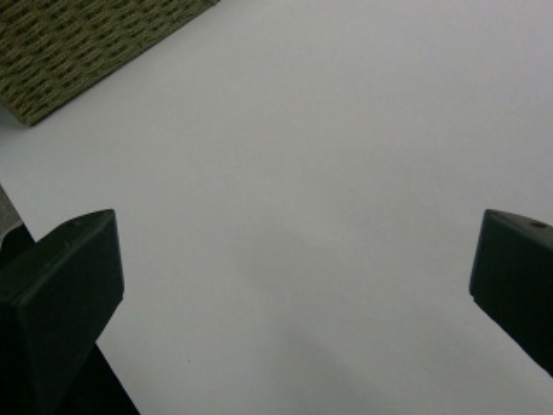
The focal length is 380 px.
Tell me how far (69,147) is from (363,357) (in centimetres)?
29.6

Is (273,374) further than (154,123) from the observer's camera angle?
No

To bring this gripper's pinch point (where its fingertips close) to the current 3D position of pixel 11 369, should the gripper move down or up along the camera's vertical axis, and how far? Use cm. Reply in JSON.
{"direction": "down", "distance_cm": 1.9}

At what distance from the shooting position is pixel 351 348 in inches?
7.42

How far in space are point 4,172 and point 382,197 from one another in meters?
0.325

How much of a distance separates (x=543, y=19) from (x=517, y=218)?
0.291 m

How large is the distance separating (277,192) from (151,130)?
0.137 metres

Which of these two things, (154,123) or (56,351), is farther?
(154,123)

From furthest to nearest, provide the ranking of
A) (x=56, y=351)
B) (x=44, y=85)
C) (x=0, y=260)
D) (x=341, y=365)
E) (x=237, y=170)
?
(x=0, y=260) → (x=44, y=85) → (x=237, y=170) → (x=341, y=365) → (x=56, y=351)

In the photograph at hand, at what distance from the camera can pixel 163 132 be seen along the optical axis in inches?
12.25

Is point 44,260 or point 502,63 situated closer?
point 44,260

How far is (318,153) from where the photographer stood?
26.5 centimetres

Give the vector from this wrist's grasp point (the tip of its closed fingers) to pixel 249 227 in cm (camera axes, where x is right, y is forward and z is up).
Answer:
(-2.1, 12.8, -0.6)

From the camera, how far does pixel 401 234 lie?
0.714 feet

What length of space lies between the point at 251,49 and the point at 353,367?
290 mm

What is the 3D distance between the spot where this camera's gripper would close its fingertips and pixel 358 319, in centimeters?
10.5

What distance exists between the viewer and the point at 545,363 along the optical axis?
7.8 cm

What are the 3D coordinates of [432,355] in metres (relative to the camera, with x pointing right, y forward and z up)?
(0.073, 0.179, -0.070)

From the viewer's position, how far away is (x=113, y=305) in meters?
0.087

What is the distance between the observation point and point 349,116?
0.278 m

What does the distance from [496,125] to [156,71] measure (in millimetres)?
298

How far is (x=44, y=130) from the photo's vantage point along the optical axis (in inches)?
13.73

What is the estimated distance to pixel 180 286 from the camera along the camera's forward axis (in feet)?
0.744

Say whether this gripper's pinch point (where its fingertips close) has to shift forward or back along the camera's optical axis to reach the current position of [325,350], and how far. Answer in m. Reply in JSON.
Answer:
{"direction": "forward", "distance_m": 0.077}

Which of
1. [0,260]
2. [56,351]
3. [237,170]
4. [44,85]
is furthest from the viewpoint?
[0,260]

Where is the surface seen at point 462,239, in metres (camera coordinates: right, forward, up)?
(0.101, 0.209, -0.017)

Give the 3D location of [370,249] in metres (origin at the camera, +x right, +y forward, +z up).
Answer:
(0.053, 0.216, -0.024)
